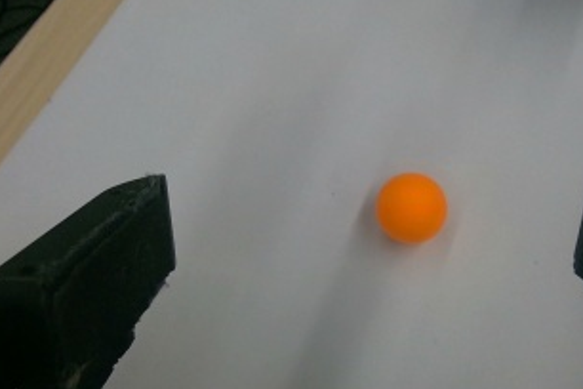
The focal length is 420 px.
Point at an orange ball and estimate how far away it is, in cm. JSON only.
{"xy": [412, 201], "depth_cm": 22.7}
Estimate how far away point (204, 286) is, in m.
0.259
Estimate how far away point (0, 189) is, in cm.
31.0
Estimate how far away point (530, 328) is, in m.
0.226
